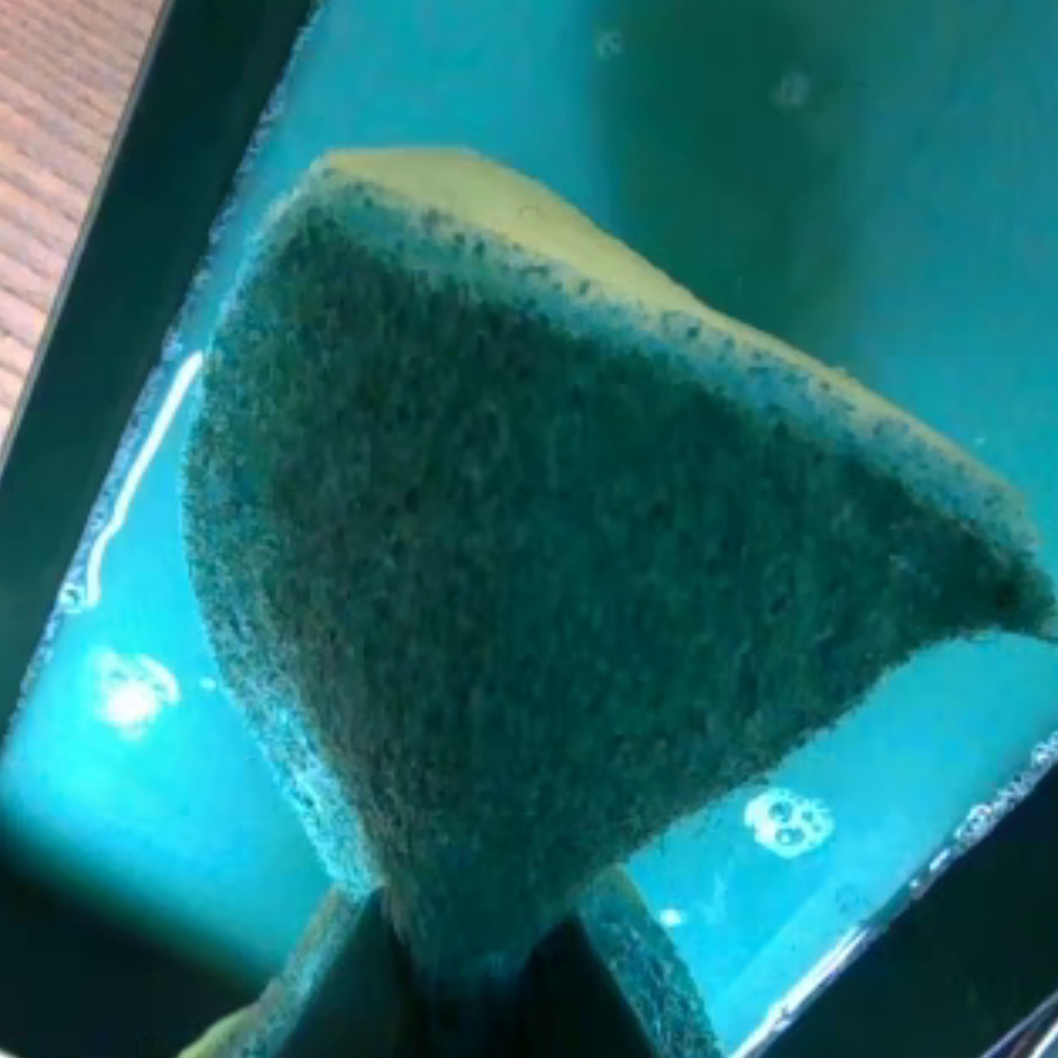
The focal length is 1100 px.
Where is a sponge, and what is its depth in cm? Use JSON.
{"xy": [581, 540], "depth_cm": 7.5}
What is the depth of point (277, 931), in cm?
24.6
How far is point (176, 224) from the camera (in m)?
0.17
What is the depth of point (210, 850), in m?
0.24
